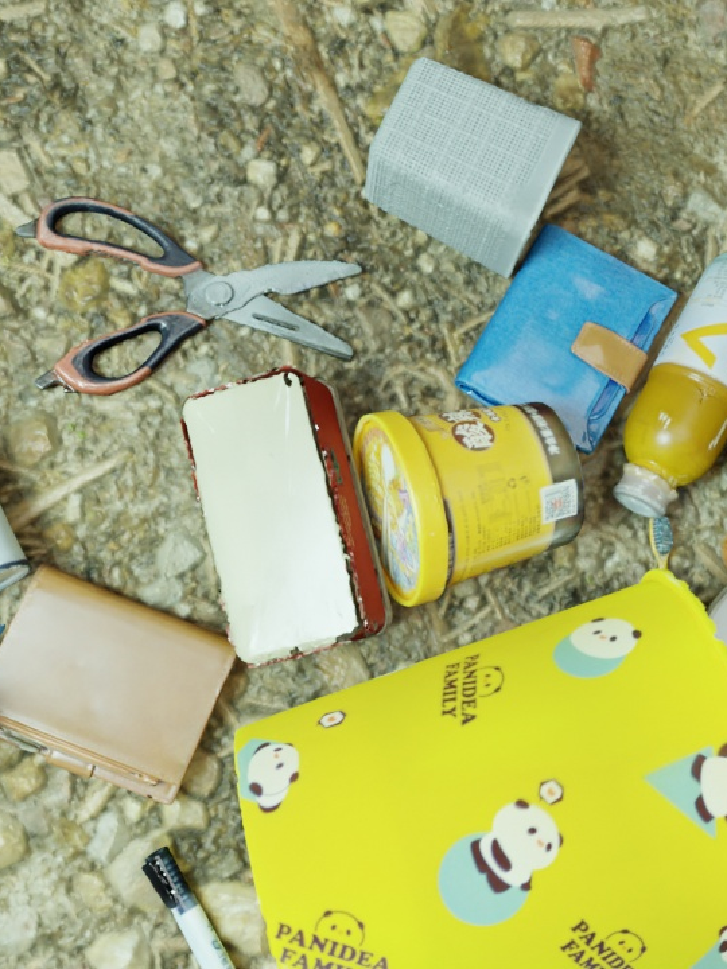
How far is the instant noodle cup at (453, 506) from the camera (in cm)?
76.0
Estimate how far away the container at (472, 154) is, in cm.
80.5
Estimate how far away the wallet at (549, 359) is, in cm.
82.6
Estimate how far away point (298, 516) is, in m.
0.698
